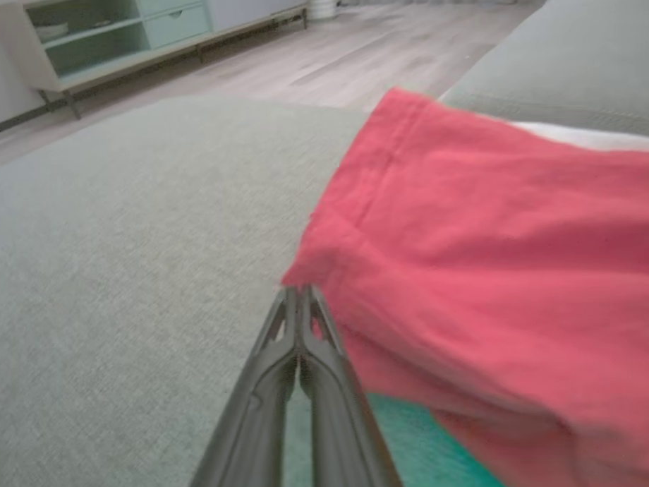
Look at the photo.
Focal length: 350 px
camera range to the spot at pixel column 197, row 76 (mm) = 2083
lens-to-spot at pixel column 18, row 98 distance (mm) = 1619
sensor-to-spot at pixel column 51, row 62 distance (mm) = 1519
